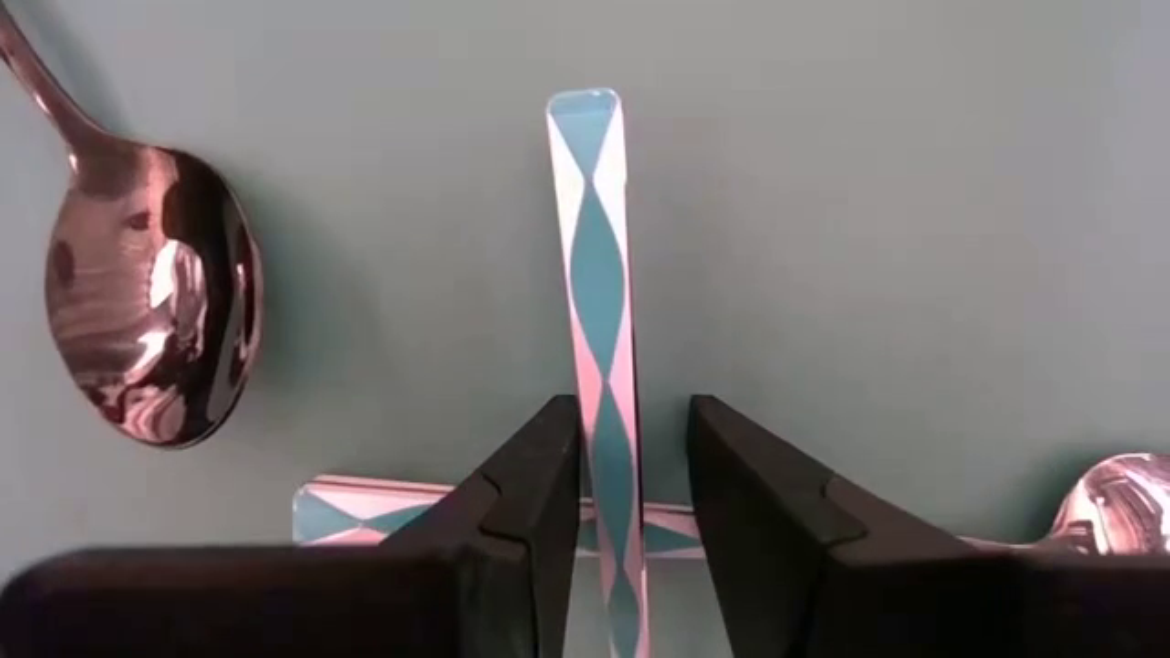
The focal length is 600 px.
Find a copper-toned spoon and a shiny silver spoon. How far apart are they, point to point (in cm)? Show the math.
Copper-toned spoon: at (148, 293), depth ≈ 9.3 cm
Shiny silver spoon: at (595, 309), depth ≈ 9.0 cm
Offset across the image ≈ 7.1 cm
Depth offset = 9.3 − 9.0 = 0.3 cm
Straight-line distance = √(offset across the image² + depth offset²) = √(7.1² + 0.3²) = 7.1 cm
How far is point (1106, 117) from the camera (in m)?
0.106
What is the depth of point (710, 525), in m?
0.096
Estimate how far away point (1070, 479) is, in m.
0.110
